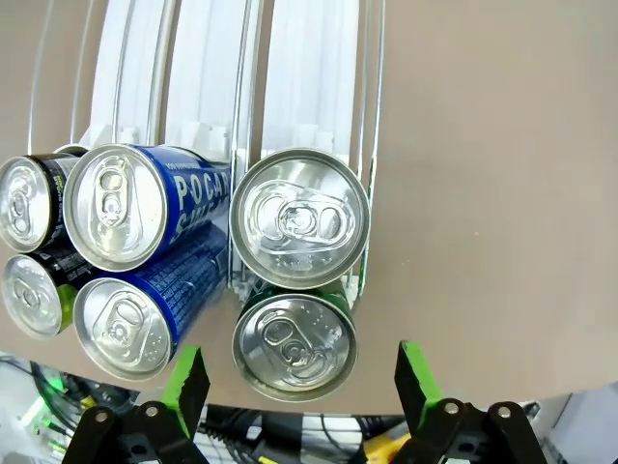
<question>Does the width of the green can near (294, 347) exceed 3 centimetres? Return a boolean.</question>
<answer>true</answer>
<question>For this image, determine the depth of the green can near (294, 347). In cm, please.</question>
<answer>13.5 centimetres</answer>
